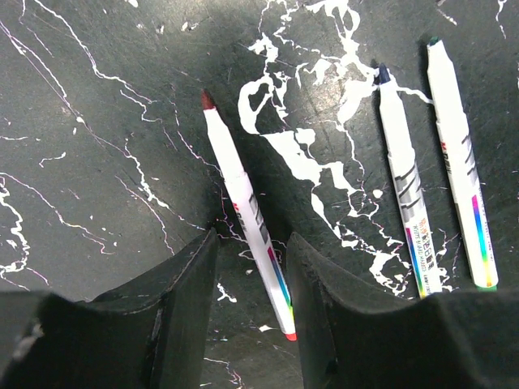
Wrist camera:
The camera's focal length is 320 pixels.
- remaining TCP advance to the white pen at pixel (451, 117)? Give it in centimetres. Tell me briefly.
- Still 1.7 cm.
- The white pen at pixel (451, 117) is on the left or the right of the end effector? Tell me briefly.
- Right, no doubt.
